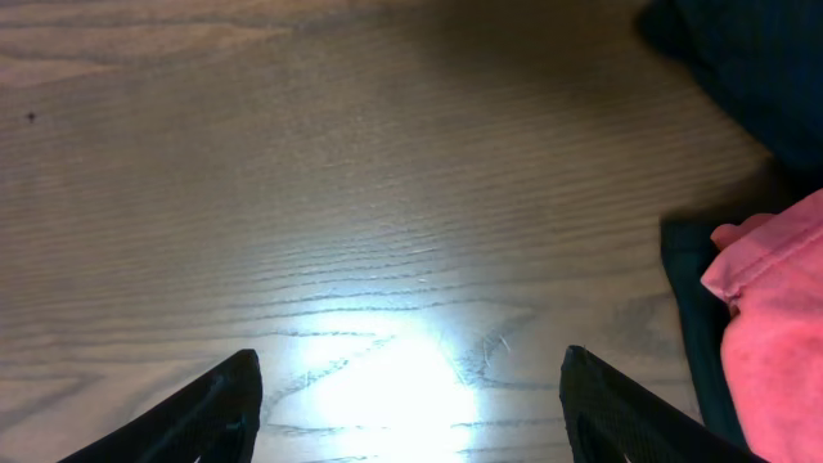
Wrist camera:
Along the gripper's pointing direction, would the red garment at x=764, y=274 lie beyond a 4.4 cm advance?
A. No
B. Yes
B.
So is the red garment at x=764, y=274 left of the fingers, or right of them?
A. left
B. right
B.
